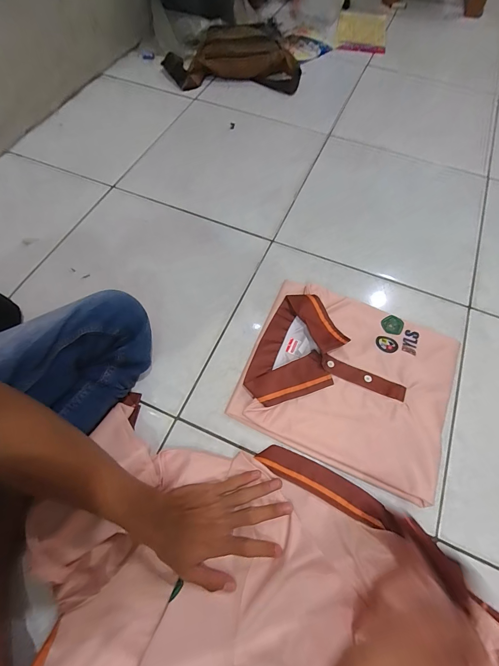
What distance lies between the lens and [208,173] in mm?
774

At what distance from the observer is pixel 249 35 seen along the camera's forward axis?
0.813 meters

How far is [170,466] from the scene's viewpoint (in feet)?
1.432

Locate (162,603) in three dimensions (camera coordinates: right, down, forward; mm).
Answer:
(-107, 330, 373)

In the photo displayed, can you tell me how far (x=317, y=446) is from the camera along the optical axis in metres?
0.459

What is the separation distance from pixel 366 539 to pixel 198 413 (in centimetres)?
28.4

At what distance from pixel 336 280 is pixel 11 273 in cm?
69.2

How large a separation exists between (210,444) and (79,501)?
0.182 m

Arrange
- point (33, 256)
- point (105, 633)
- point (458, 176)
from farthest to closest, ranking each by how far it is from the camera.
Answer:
point (458, 176) > point (33, 256) > point (105, 633)

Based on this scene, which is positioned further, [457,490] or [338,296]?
[338,296]

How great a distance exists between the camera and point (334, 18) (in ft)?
3.736

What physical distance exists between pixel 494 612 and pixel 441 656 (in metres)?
0.209

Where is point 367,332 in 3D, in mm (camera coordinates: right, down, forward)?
(208, 0, 536)

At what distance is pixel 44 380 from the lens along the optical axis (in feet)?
1.268

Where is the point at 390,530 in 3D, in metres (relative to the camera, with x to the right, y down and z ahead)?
(0.183, 0.256, 0.397)

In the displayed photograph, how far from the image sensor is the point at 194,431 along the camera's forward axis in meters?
0.477

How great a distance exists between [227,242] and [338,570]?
1.894 ft

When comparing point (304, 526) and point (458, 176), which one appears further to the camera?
point (458, 176)

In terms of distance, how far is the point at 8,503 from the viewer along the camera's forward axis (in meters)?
0.387

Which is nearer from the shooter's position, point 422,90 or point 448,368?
point 448,368

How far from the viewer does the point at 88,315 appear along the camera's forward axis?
41.4 centimetres

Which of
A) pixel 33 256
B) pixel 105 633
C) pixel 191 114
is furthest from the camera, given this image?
pixel 191 114

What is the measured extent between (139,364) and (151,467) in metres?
0.147
